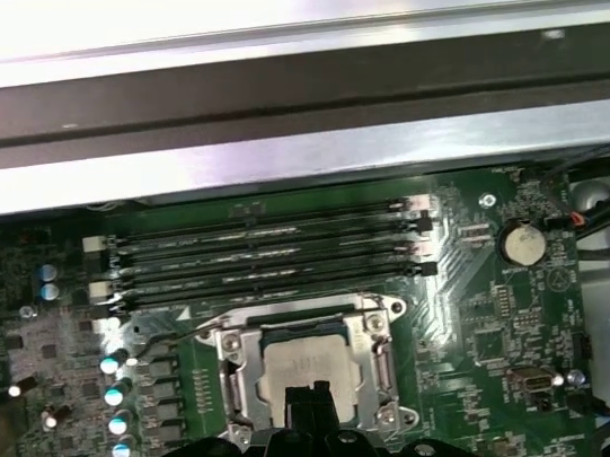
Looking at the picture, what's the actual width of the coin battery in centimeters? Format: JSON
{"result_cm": 2.3}
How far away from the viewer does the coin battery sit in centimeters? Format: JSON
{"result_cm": 21.7}
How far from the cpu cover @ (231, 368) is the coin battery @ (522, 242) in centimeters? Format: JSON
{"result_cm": 15.4}
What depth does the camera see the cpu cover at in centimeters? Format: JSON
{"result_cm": 21.5}
